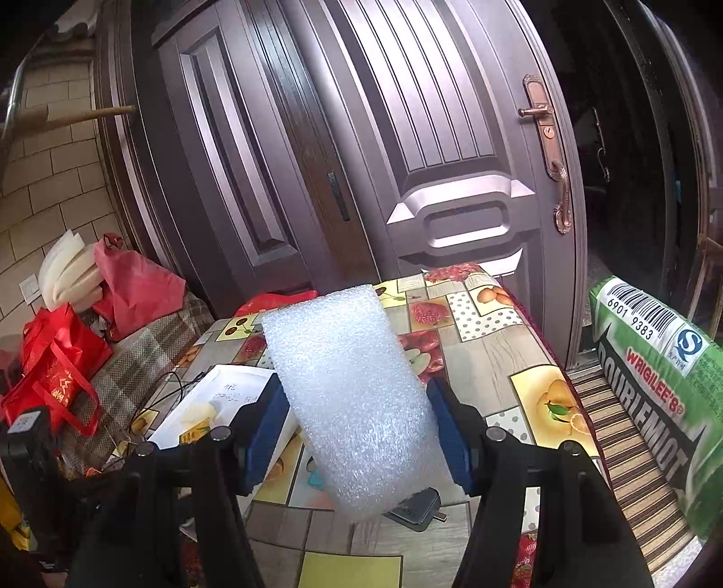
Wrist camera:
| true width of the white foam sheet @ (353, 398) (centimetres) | 5.1 |
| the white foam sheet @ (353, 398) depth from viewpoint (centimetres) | 10.3 |
